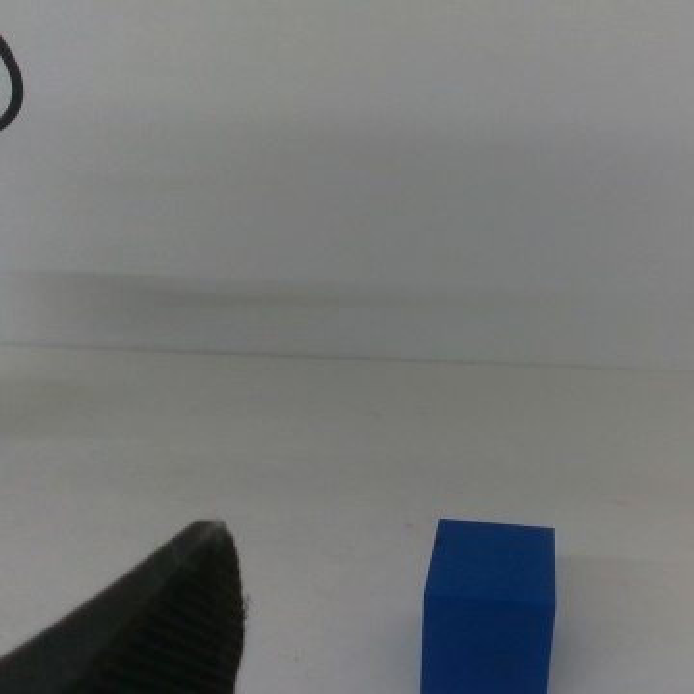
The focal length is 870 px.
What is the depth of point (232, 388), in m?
0.61
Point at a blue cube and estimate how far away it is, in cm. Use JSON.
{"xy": [492, 602], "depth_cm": 32.1}
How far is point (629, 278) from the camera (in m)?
0.64
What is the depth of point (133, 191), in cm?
61.8
